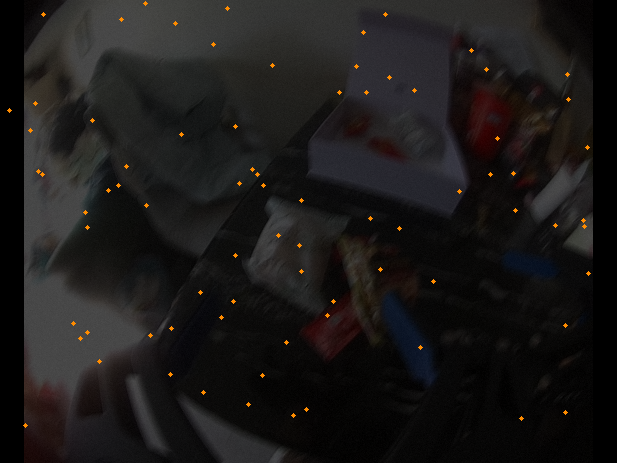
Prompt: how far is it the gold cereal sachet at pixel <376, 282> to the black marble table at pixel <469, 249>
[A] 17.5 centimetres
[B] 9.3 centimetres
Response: A

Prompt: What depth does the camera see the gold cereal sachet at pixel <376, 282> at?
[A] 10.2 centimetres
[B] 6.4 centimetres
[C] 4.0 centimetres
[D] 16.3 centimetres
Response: D

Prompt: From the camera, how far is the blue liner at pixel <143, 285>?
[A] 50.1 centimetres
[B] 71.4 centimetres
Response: B

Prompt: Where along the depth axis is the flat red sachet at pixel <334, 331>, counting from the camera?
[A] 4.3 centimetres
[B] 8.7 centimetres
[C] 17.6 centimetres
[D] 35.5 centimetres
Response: C

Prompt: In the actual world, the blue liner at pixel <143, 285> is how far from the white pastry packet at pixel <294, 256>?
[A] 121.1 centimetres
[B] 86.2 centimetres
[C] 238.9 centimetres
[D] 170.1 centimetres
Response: B

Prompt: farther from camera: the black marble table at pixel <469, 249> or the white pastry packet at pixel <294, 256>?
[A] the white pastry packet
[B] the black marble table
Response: B

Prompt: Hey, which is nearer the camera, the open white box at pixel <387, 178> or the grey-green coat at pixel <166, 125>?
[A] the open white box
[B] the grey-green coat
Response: A

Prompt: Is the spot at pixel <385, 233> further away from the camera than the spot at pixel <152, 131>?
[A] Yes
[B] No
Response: B

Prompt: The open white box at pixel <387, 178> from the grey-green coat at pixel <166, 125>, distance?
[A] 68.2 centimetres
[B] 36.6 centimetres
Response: A

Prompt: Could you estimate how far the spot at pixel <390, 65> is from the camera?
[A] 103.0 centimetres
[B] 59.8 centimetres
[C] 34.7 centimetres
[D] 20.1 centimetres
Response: C

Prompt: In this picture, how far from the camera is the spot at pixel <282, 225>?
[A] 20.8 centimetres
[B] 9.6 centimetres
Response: A

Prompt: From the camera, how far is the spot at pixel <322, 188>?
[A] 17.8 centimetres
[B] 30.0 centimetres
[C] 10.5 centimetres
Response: B

